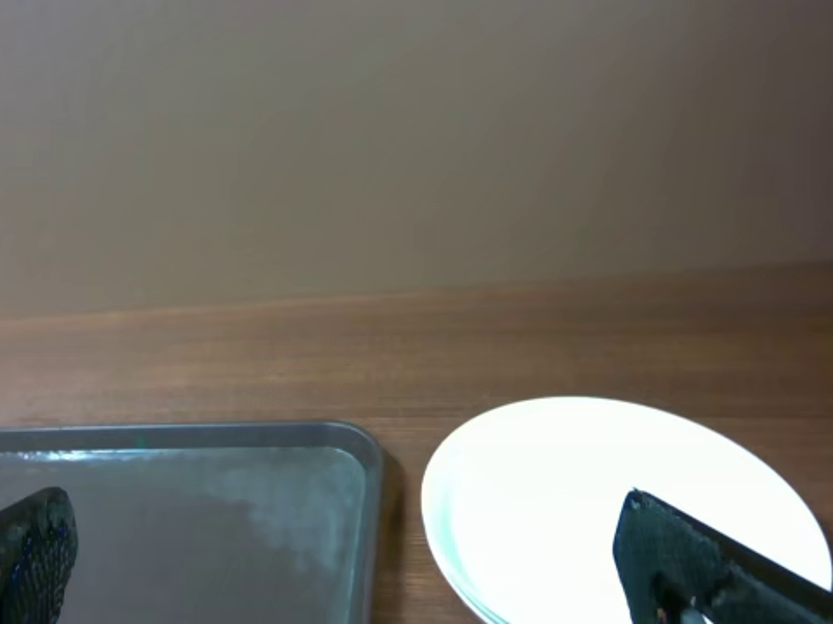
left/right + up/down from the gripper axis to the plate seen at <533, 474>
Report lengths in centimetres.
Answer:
Move 11.1 cm to the right and 15.7 cm down.
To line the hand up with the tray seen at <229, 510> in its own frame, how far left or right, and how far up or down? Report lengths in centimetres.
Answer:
The in-plane displacement from the gripper axis to the tray seen at <229, 510> amounts to 7.3 cm to the left and 18.9 cm down.
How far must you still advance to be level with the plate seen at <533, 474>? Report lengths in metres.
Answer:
I'd say 0.193 m.
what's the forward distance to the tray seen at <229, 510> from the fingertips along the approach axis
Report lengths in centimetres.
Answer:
About 19.5 cm along the axis.
